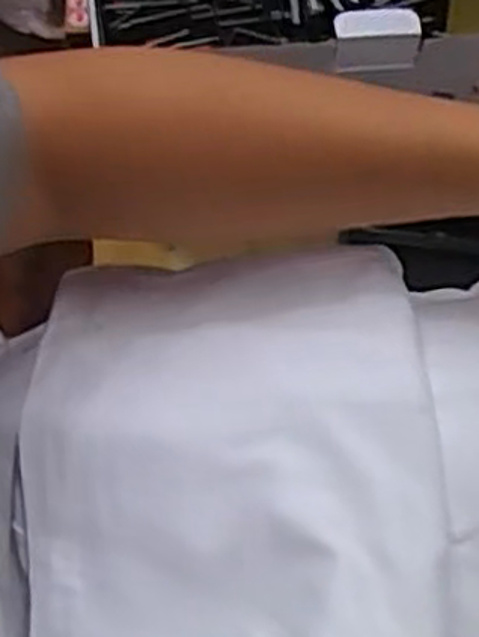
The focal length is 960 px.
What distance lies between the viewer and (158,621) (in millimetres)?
336

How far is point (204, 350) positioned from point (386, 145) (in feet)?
0.333

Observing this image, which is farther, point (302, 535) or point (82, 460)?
point (82, 460)

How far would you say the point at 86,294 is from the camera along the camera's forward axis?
40.9 centimetres

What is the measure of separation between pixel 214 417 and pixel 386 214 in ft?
0.322

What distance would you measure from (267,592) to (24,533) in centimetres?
10.6

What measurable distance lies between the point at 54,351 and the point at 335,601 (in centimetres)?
15.3

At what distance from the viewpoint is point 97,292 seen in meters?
0.409

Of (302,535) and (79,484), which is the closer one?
(302,535)

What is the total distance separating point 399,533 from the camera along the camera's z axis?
0.324 m

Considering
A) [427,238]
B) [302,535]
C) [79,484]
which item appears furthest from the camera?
[427,238]

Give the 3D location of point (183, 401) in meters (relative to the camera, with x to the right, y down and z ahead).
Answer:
(-0.021, 0.032, 0.358)

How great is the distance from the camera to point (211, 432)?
34.9cm

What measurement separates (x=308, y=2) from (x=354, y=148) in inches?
6.75

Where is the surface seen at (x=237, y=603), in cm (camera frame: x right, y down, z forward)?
(-0.1, 9.9, 32.7)

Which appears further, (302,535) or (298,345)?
(298,345)

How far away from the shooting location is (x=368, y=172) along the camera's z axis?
0.348 m

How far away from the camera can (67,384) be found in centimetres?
37.3

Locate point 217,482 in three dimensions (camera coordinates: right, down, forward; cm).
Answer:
(-0.8, 6.0, 34.2)

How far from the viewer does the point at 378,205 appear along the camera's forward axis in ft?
1.173

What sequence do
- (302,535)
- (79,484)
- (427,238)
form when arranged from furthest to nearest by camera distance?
1. (427,238)
2. (79,484)
3. (302,535)

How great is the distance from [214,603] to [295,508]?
4.4 centimetres

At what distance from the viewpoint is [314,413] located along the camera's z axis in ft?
1.135
